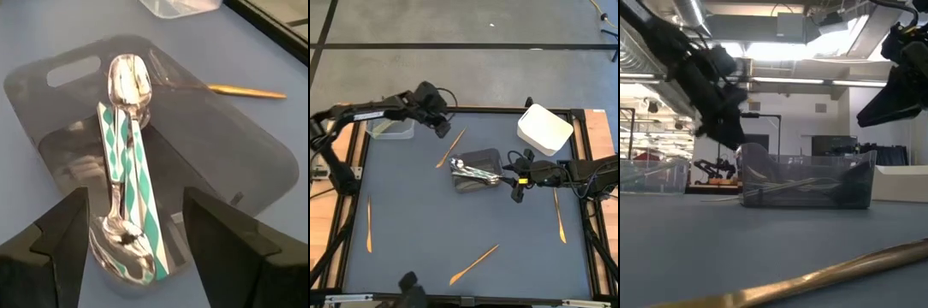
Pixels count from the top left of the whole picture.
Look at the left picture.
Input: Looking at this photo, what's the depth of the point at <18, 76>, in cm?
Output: 21.1 cm
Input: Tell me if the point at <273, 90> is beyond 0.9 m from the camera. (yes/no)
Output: No
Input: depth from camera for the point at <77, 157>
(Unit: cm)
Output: 26.2 cm
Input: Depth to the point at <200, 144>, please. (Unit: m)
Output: 0.294 m
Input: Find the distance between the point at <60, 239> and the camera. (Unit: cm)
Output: 6.2 cm
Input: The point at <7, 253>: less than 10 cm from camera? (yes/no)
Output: Yes
